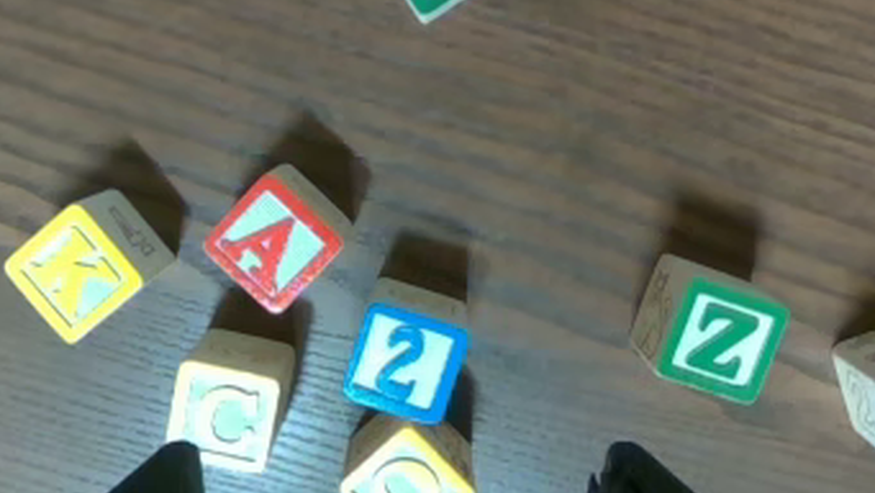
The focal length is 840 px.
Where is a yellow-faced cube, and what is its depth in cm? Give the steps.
Pixel: (234, 378)
Opposite edges: (215, 463), (244, 335)
Size in the image = sqrt((244 - 215)^2 + (463 - 335)^2) = 131 px
True size: about 3.8 cm
Distance from the camera = focal length * true size / size in the image = 840 * 3.8 / 131 = 24.4 cm
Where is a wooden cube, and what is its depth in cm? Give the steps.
Pixel: (96, 255)
Opposite edges: (33, 307), (139, 218)
Size in the image = sqrt((139 - 33)^2 + (307 - 218)^2) = 138 px
True size: about 3.9 cm
Distance from the camera = focal length * true size / size in the image = 840 * 3.9 / 138 = 23.7 cm
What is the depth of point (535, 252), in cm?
25.8
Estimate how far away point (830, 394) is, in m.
0.260
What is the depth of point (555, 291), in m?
0.260
